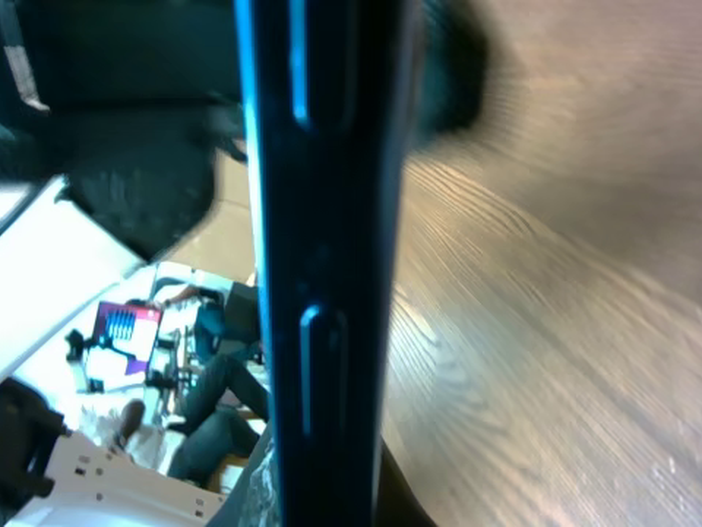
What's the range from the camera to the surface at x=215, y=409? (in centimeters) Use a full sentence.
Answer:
From the lens, the surface at x=215, y=409 is about 207.3 cm away.
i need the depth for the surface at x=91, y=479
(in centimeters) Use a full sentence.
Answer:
Measured from the camera, the surface at x=91, y=479 is 33.9 cm away.
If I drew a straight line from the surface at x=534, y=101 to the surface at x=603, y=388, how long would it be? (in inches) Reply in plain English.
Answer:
Straight-line distance, the surface at x=534, y=101 to the surface at x=603, y=388: 11.1 in.
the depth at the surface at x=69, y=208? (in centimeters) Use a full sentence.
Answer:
Seen from the camera, the surface at x=69, y=208 lies at a depth of 21.6 cm.
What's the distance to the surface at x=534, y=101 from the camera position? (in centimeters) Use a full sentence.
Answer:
The surface at x=534, y=101 appears at a camera distance of 46.7 cm.
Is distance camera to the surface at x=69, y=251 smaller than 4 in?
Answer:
nope
